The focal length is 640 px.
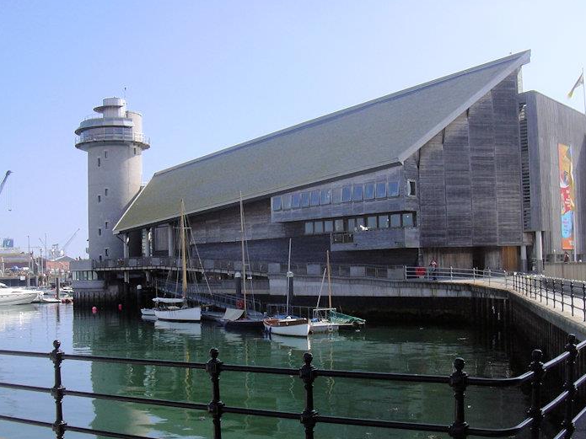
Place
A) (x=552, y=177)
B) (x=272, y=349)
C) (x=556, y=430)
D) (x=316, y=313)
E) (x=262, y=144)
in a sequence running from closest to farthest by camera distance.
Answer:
(x=556, y=430), (x=272, y=349), (x=316, y=313), (x=552, y=177), (x=262, y=144)

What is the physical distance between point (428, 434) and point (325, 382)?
6759mm

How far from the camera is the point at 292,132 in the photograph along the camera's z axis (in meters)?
63.2

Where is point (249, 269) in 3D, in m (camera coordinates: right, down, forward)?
(-3.48, 3.96, 51.18)

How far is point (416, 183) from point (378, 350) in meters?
17.6

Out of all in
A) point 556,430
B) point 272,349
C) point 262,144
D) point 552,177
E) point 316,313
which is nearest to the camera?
point 556,430

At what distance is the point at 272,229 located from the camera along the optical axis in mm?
53584

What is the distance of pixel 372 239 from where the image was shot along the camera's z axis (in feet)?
150

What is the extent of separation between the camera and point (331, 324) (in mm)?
38234

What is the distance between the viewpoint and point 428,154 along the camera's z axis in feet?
149

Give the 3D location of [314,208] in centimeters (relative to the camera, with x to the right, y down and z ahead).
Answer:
(162, -84, 4916)

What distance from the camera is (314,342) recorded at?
34.3m

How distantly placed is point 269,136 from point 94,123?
2277 centimetres

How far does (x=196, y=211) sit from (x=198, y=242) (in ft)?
14.2

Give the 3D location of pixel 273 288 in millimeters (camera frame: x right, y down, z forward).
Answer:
(-1469, 5248, 48793)

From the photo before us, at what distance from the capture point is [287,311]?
44.1m

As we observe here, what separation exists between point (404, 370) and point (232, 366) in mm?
20532

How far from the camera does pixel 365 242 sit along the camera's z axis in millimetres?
46297

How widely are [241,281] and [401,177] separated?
52.0 ft

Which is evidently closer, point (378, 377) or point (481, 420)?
point (378, 377)

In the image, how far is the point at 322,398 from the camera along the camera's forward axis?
19.9 meters

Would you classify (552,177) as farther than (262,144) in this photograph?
No
